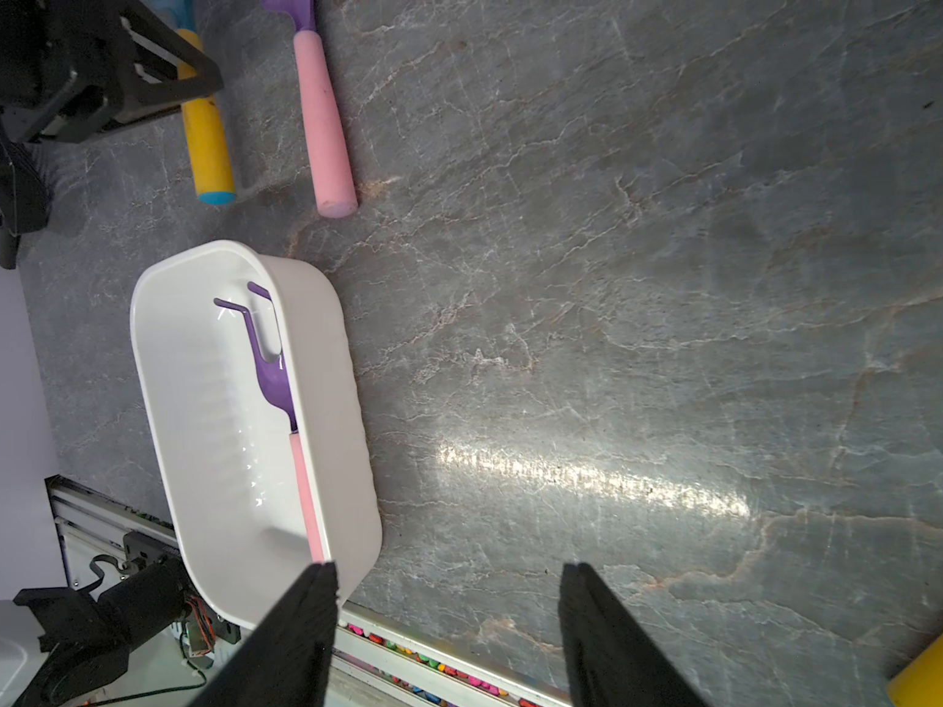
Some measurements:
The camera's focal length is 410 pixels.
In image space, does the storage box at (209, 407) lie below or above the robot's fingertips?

Above

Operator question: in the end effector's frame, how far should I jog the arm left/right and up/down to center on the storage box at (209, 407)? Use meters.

0.19 meters to the left; 0.10 meters down

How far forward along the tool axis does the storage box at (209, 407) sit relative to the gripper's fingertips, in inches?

Around 9 inches

